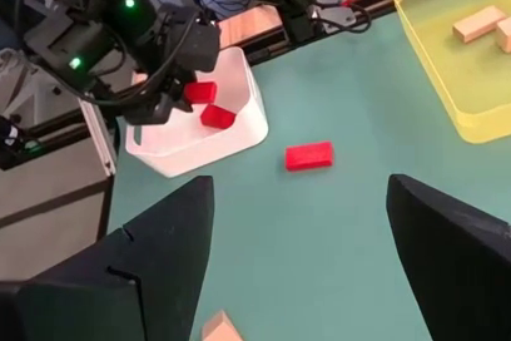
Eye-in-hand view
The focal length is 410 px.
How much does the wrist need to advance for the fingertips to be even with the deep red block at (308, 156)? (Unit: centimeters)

Around 39 cm

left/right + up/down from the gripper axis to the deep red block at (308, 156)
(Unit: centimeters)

4 cm right / 17 cm down

